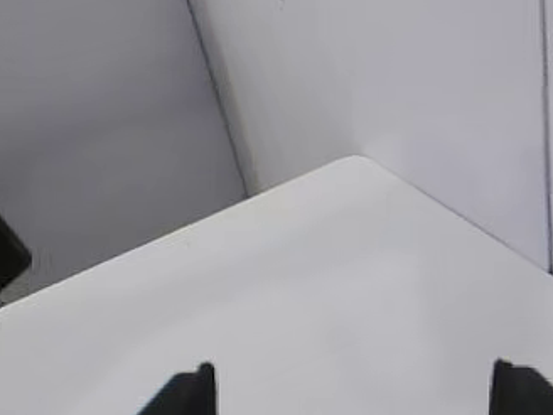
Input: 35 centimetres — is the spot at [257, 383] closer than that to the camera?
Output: No
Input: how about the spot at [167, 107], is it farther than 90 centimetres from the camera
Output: Yes
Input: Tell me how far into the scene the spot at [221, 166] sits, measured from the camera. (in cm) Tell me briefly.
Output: The range from the camera to the spot at [221, 166] is 131.8 centimetres.
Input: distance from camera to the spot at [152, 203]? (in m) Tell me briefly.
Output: The camera sees the spot at [152, 203] at a depth of 1.281 metres.
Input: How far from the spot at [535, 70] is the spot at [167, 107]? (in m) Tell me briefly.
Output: Going straight from the spot at [167, 107] to the spot at [535, 70] covers 0.739 metres.
